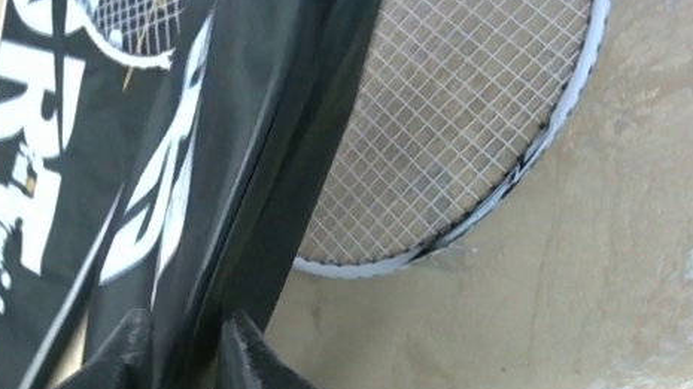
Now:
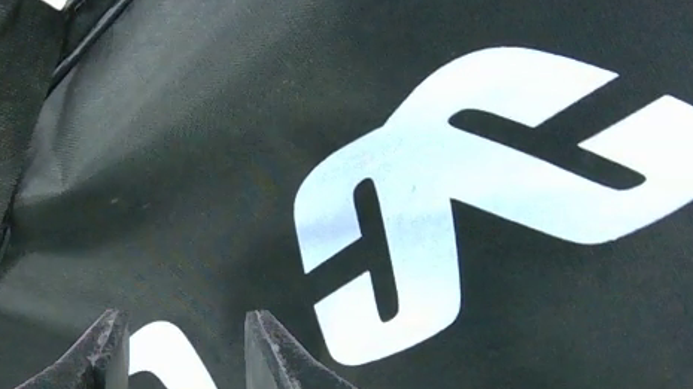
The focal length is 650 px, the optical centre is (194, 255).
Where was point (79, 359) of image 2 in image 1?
on the gripper
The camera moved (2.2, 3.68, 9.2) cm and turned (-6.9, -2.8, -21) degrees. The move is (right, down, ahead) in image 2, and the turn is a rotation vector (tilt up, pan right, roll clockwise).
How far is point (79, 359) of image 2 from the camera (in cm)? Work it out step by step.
Same point in image 1: it moves with the camera, so can't triangulate
Depth by eye ≈ 11.0 cm
